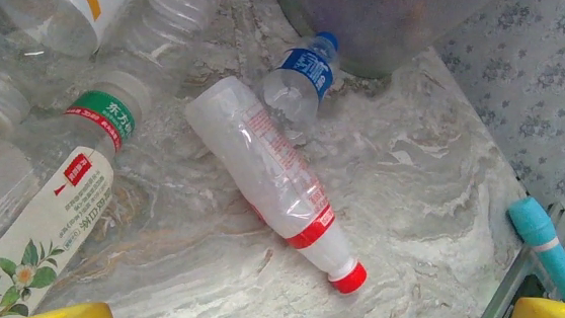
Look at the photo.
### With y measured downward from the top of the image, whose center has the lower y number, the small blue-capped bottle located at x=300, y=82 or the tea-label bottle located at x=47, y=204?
the small blue-capped bottle

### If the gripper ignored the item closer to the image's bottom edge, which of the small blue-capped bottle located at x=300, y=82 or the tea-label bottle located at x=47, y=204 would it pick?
the small blue-capped bottle

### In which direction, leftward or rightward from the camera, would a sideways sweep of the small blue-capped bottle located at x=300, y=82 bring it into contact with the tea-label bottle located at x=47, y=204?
leftward

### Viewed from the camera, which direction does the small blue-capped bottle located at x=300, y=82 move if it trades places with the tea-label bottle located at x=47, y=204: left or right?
left

